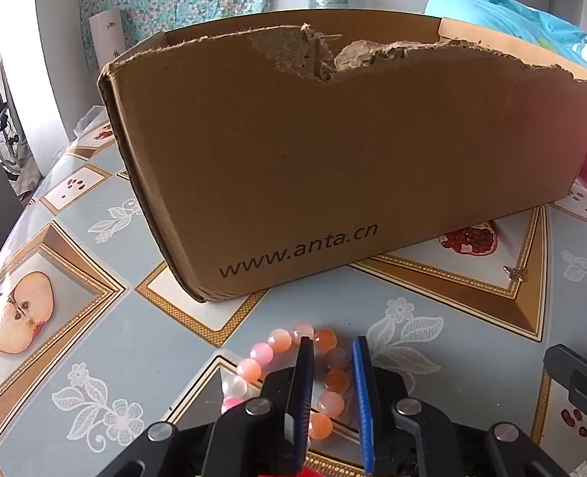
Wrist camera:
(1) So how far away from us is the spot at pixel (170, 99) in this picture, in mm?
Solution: 82
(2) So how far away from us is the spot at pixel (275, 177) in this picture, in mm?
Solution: 113
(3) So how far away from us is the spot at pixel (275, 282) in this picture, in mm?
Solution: 152
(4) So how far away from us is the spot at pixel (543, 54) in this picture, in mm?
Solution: 172
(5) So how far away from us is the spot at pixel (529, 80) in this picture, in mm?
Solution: 107
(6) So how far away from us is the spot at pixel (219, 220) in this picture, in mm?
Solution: 118
